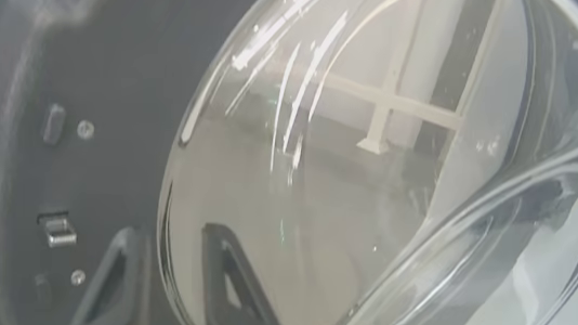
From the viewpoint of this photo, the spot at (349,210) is 9.9 inches away.
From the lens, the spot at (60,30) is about 6.7 inches away.
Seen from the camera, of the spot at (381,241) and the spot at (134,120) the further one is the spot at (381,241).
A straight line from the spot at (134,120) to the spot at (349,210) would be 4.2 inches long.
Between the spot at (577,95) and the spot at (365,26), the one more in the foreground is the spot at (365,26).
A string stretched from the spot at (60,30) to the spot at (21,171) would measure 2.1 inches.
